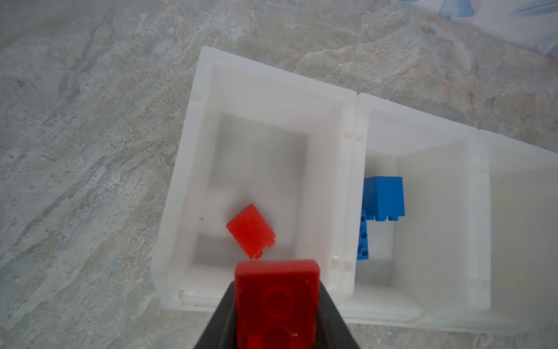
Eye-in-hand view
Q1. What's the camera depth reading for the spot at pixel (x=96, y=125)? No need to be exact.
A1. 7 inches

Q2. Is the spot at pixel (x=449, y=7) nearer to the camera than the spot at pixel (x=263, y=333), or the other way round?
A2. the spot at pixel (x=263, y=333)

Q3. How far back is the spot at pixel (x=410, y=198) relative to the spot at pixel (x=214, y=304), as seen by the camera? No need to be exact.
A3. 3 inches

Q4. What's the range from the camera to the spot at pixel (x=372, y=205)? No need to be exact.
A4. 8 inches

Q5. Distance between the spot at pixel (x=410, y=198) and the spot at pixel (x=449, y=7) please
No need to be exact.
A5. 12 inches

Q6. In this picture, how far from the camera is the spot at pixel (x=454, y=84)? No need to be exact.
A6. 12 inches

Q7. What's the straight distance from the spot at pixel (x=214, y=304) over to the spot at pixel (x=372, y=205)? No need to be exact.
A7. 7 inches

